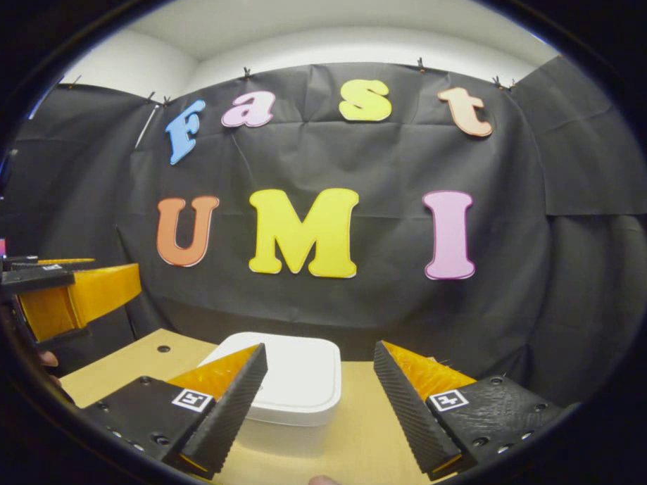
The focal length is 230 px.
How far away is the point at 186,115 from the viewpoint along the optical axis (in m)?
0.748

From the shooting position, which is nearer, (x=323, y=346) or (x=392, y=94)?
(x=323, y=346)

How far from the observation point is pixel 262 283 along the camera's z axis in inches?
27.81

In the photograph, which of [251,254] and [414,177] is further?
[251,254]

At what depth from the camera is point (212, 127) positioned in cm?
75.2

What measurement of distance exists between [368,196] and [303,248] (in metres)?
0.275

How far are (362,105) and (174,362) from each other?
4.053 feet

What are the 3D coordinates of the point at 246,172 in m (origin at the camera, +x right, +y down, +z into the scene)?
(-0.273, -0.287, 0.733)

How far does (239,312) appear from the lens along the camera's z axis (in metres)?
0.707

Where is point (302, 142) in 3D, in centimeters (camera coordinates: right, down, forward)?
(-7.3, -39.9, 71.3)

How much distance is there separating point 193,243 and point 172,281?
21.4 centimetres

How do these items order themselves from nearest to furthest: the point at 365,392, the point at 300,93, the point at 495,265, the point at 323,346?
the point at 323,346 < the point at 365,392 < the point at 495,265 < the point at 300,93

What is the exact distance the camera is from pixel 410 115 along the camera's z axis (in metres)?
0.645

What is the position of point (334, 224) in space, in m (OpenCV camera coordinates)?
(0.035, -0.064, 0.686)

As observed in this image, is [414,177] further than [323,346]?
Yes

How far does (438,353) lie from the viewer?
629 millimetres

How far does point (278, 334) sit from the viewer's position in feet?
2.263

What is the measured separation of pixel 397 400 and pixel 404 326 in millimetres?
639

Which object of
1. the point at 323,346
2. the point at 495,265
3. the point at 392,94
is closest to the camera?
the point at 323,346

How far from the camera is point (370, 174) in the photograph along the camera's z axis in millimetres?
676

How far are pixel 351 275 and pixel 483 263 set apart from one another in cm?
43.7

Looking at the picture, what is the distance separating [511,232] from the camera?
55.5 cm

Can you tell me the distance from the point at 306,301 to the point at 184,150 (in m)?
0.861
